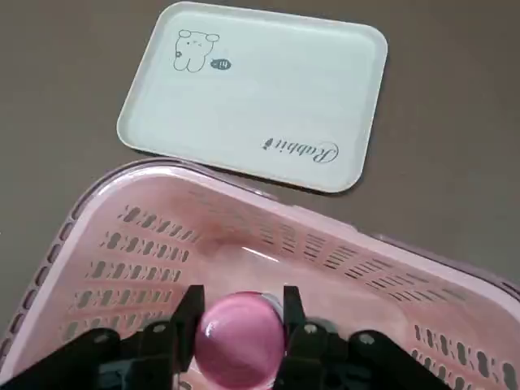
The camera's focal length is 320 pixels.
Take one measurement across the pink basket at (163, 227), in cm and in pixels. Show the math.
True size: about 26.3 cm
Edge pixels: (39, 269), (496, 277)
Size in the image = sqrt((496 - 39)^2 + (277 - 269)^2) = 457 px
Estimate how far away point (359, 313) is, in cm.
32.1
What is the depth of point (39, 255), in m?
0.381
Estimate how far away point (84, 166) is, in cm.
40.3
